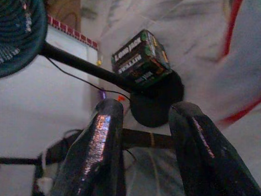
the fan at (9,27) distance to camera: 16.1 inches.
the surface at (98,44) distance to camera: 52.1 inches.
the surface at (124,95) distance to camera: 40.3 inches.
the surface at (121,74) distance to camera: 33.5 inches.
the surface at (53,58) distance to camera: 19.7 inches.
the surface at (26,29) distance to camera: 16.5 inches.
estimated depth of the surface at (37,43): 16.6 inches.
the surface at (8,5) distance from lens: 16.0 inches.
